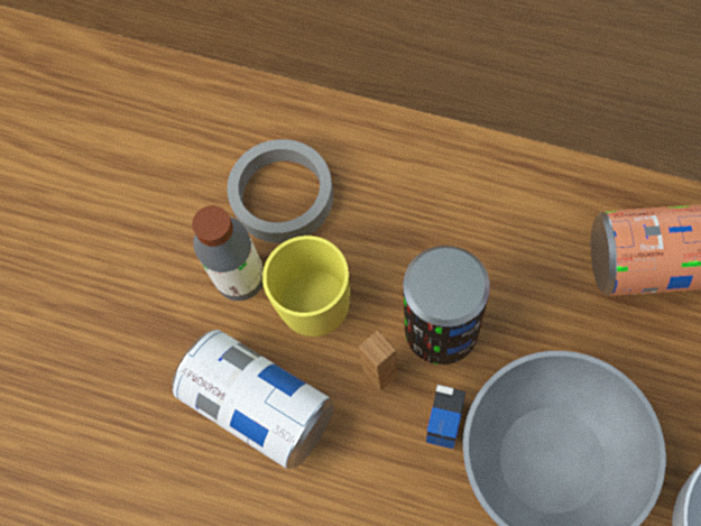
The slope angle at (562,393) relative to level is 52°.
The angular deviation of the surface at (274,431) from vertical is 61°.
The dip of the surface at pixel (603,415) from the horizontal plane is 52°.
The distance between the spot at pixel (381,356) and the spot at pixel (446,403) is 6.7 centimetres.
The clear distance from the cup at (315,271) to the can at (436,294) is 4.9 centimetres.
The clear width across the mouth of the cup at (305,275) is 6.5 centimetres.
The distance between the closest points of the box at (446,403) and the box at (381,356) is 3.8 centimetres.
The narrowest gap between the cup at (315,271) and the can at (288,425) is 3.6 centimetres.
